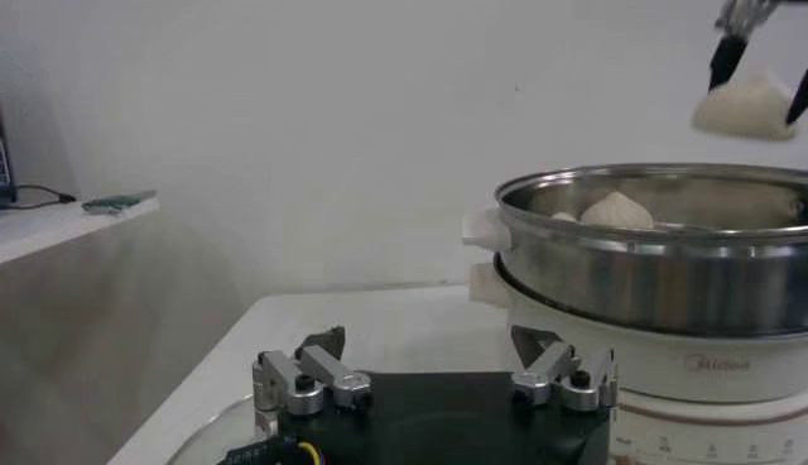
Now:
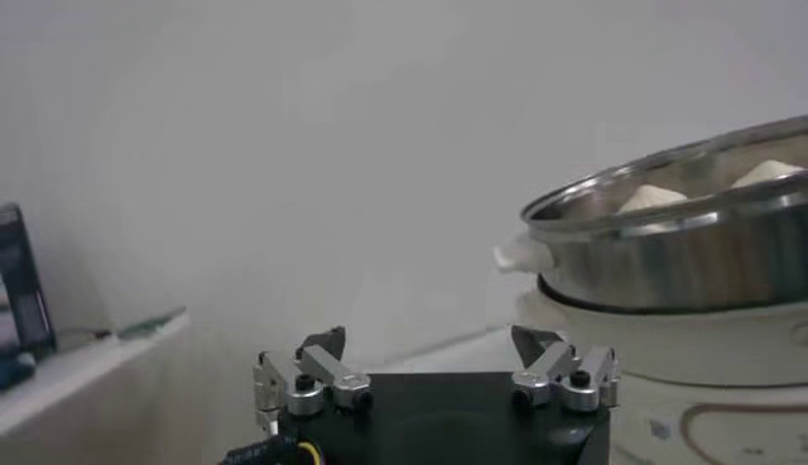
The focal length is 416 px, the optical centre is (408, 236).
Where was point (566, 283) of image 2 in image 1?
[517, 267]
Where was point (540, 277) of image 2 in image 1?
[498, 255]
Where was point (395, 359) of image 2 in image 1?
[350, 288]
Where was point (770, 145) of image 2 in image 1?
[743, 185]
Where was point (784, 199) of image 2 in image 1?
[723, 250]
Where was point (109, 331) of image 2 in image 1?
[74, 198]
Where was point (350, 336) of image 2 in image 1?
[312, 258]
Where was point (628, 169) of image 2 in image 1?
[606, 171]
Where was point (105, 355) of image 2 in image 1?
[66, 224]
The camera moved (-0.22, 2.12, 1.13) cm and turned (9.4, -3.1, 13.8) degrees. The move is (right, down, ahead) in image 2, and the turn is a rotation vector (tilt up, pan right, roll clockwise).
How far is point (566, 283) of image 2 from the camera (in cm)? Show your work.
In image 1: (517, 267)
Lens distortion: small
With the camera's turn undone = (517, 267) rotated by (-9.4, 3.1, -13.8) degrees = (557, 306)
Shift in y = 306 - 283 = 23 px
Pixels from centre = 306 - 236 = 70 px
Depth = (focal length × move down - pixels from centre × move ahead) / shift = (416 × 2.12 - 70 × 1.13) / 23 = (881.92 - 79.1) / 23 = 802.82 / 23 = 34.9 cm
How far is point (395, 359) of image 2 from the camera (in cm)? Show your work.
In image 1: (350, 288)
Lens distortion: small
With the camera's turn undone = (350, 288) rotated by (-9.4, 3.1, -13.8) degrees = (394, 369)
Shift in y = 369 - 359 = 10 px
Pixels from centre = 369 - 236 = 133 px
Depth = (focal length × move down - pixels from centre × move ahead) / shift = (416 × 2.12 - 133 × 1.13) / 10 = (881.92 - 150.29) / 10 = 731.63 / 10 = 73.2 cm
